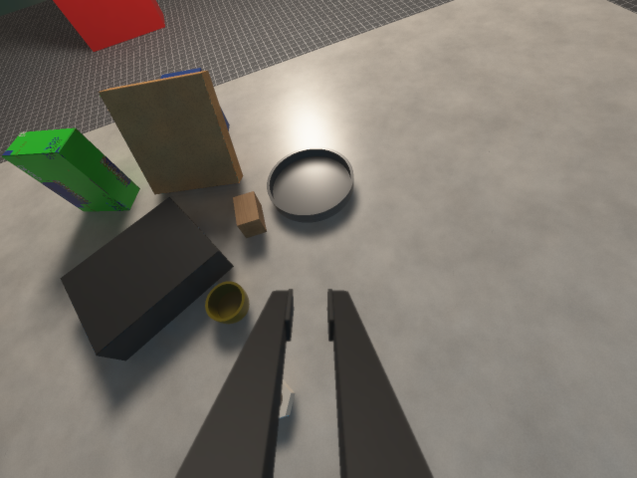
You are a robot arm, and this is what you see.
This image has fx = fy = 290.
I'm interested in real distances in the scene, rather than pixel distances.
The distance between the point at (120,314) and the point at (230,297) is 9 cm.
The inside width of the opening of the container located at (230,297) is 3 cm.
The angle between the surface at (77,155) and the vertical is 0 degrees.
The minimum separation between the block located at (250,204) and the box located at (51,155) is 14 cm.
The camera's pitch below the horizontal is 59 degrees.
